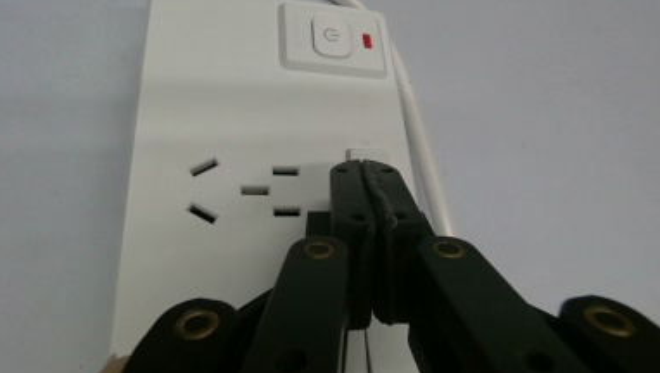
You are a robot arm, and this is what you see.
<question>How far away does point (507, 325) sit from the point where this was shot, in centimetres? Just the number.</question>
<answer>5.5</answer>
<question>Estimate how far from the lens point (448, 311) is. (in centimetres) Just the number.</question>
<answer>6.1</answer>
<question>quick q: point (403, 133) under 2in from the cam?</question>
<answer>no</answer>
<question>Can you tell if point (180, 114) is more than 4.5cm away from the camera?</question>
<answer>yes</answer>
